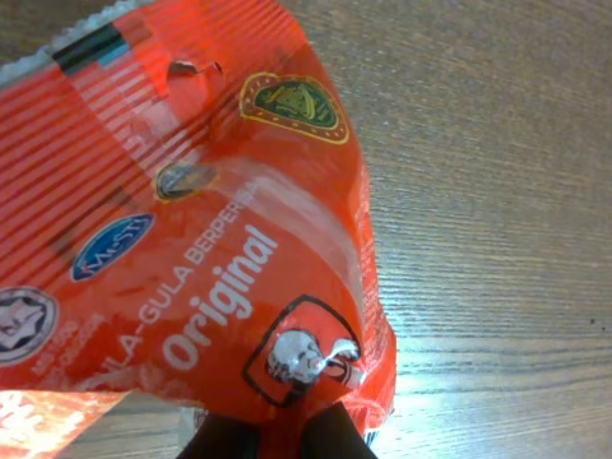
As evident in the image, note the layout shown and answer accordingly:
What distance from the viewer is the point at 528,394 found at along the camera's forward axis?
217 mm

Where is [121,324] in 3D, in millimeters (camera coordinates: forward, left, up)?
(76, 35, -18)

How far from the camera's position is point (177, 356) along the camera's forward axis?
0.236 feet

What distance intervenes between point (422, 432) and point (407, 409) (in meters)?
0.018

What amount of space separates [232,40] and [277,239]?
64mm

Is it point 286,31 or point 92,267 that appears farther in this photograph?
point 286,31

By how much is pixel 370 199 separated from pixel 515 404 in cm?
14.3

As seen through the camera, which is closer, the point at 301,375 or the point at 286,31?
the point at 301,375

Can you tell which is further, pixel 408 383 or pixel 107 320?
pixel 408 383

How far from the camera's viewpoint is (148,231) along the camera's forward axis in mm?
85

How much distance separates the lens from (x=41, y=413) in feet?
0.327

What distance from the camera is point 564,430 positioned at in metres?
0.239

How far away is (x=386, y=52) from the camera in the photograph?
0.140 meters

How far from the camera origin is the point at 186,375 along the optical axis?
7.1cm

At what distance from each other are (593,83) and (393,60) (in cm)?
10.2

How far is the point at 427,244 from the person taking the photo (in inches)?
6.53

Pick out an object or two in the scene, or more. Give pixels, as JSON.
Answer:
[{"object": "red packet", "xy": [126, 218]}]

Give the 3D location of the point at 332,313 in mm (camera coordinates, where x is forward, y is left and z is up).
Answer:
(78, -5, -16)
